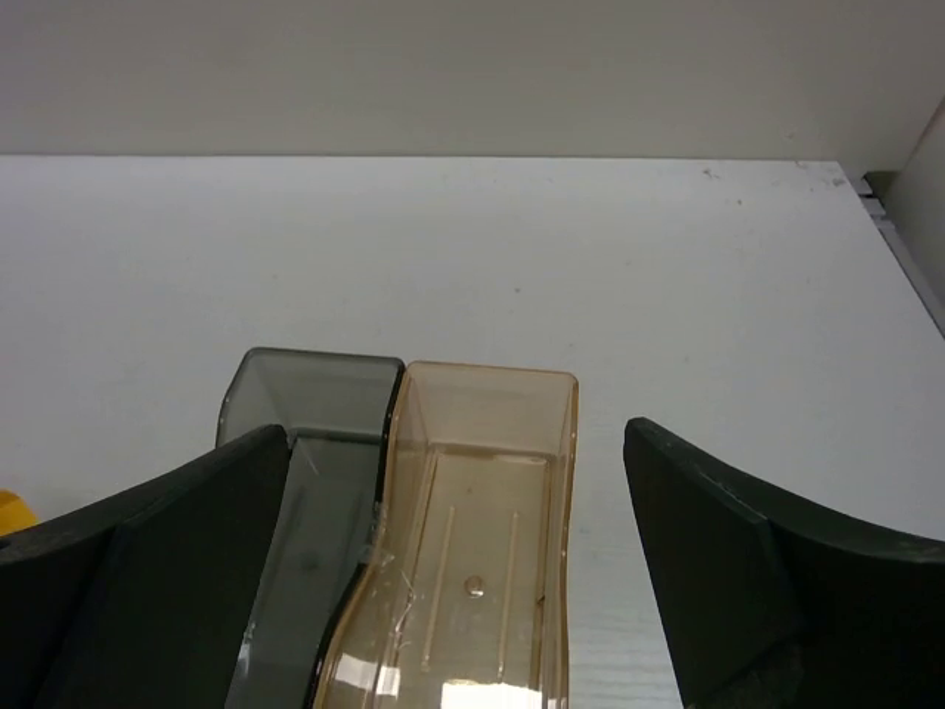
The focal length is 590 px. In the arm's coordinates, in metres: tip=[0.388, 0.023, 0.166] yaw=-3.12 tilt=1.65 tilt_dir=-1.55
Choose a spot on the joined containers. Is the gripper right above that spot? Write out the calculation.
Joined containers: at (488, 377)
Going straight down, the gripper lands at: (478, 635)
Gap right in the picture ≈ 0.007 m
Gap up in the picture ≈ 0.098 m
Picture right, in the arm's axes = (cos(yaw), sin(yaw)) = (cos(-3.12), sin(-3.12)) = (-1.000, -0.022)
Picture up, in the arm's axes = (-sin(yaw), cos(yaw)) = (0.022, -1.000)
Move = gap right * picture right + gap up * picture up = 0.007 * (-1.000, -0.022) + 0.098 * (0.022, -1.000) = (-0.005, -0.098) m
Target = tip + move = (0.388, 0.023) + (-0.005, -0.098) = (0.383, -0.075) m
Length of the move = sqrt((-0.005)^2 + (-0.098)^2) = 0.098 m
Lined up (within 0.02 m)? 0.098 >= 0.02, so no
